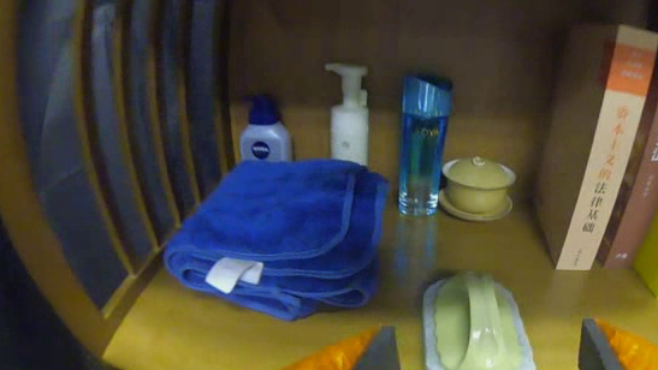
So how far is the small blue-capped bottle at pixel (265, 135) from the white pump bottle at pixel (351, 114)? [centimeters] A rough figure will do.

roughly 11 cm

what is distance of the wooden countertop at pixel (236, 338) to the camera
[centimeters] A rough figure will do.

roughly 30 cm

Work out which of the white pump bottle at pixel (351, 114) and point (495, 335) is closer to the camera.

point (495, 335)

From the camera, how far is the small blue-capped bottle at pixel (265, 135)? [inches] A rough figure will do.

roughly 19 in

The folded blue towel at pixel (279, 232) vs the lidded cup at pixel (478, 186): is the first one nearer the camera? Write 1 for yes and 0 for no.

1

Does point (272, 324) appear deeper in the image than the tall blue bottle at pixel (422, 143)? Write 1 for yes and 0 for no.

0

